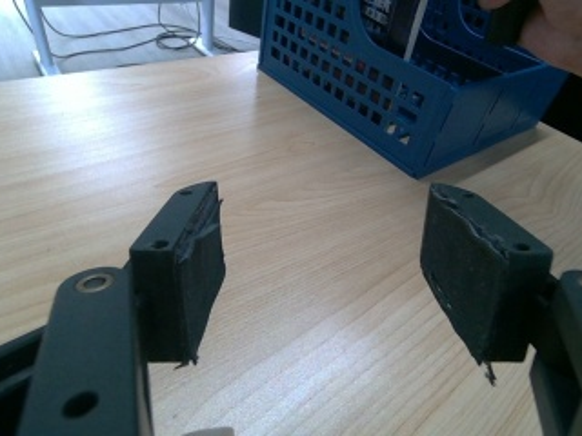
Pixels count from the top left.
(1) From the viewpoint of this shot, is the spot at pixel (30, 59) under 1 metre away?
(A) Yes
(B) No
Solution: B
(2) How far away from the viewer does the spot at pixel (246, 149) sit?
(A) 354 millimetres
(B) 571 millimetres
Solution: A
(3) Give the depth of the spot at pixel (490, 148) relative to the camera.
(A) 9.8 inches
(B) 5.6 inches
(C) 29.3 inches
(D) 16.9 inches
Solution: D
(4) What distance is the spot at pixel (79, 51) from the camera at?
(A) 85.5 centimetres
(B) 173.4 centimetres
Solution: B
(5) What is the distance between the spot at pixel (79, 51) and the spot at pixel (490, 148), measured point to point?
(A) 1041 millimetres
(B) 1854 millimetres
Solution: B
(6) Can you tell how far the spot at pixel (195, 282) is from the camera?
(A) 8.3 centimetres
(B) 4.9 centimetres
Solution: A
